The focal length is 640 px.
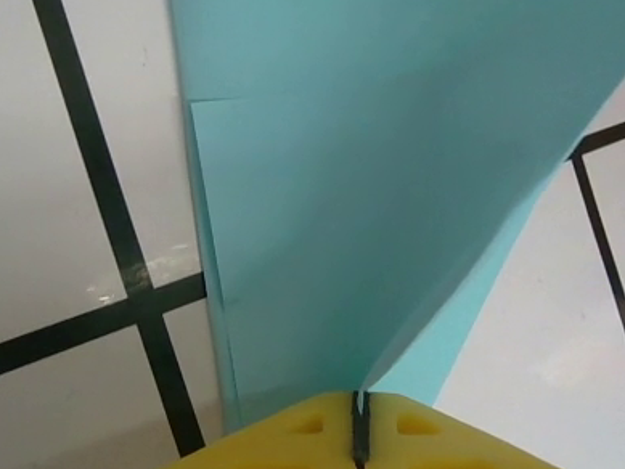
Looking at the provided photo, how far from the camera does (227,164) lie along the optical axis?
0.104m

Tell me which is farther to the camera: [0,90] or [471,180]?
[471,180]

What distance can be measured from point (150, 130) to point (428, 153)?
0.172 ft

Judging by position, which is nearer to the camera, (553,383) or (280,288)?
(280,288)

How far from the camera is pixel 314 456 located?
7.4 cm

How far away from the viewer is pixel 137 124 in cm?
9.8

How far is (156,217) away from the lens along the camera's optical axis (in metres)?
0.098

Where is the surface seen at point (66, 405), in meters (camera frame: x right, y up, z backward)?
(-0.033, -0.023, -0.090)

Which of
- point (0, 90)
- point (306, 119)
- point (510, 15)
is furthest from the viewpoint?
point (510, 15)

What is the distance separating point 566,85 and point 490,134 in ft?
0.091

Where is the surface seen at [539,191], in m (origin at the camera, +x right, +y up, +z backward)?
(0.049, 0.009, -0.133)

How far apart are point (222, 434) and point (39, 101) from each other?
0.056 metres

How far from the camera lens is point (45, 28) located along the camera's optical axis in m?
0.093

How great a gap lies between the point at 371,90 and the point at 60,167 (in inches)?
2.22

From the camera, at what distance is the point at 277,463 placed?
7.4 cm

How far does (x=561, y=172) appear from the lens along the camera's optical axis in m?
0.138

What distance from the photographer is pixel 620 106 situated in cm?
15.0

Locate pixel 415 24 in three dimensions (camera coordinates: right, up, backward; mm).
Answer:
(21, 42, -124)

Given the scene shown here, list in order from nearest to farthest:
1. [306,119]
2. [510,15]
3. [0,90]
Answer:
[0,90], [306,119], [510,15]

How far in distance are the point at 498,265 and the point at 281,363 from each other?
0.165ft

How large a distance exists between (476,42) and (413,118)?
25 mm

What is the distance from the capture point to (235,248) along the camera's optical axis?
0.339 feet

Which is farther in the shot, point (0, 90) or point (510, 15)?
point (510, 15)
